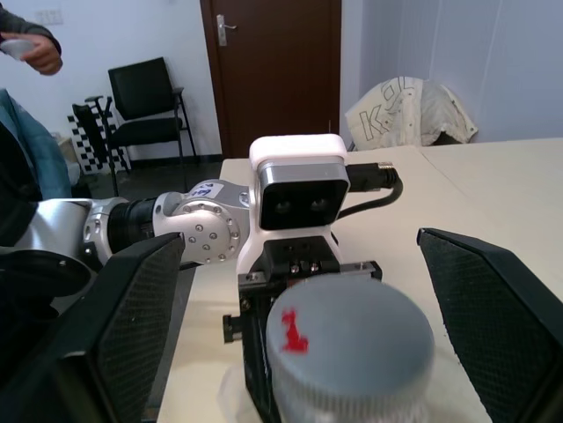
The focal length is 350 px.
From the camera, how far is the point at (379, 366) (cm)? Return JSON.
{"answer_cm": 9.6}

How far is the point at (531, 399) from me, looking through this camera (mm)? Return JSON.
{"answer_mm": 61}

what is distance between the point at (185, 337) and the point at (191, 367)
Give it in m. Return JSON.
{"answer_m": 0.035}

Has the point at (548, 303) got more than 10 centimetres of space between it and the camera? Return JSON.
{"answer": false}

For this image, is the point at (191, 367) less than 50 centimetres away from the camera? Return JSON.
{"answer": true}

